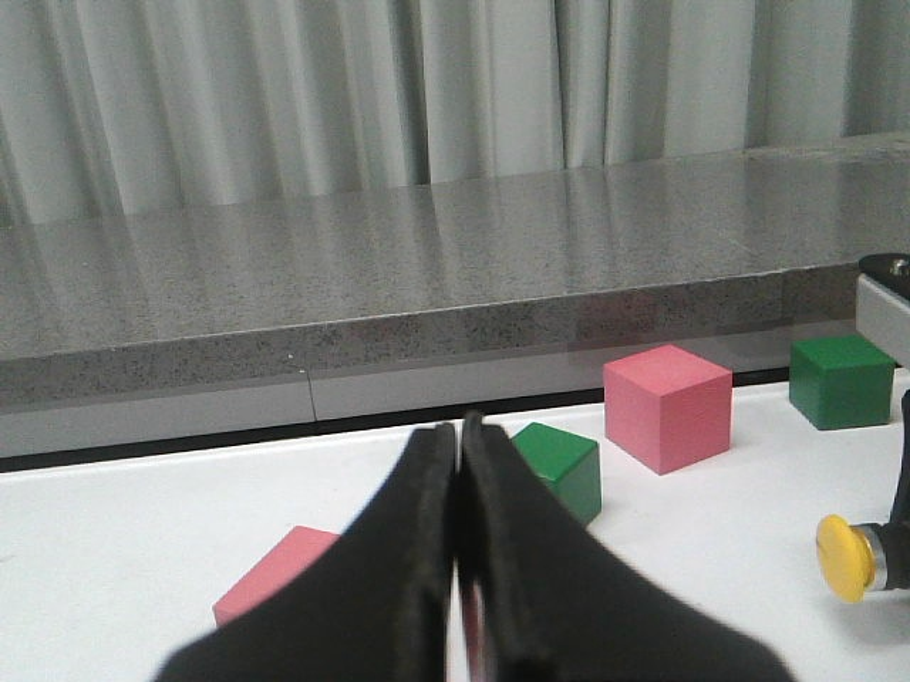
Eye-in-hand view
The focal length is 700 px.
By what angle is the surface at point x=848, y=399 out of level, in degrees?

roughly 89°

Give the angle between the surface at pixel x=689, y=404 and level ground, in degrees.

roughly 88°

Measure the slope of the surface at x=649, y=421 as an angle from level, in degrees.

roughly 88°

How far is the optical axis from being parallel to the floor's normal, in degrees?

roughly 68°

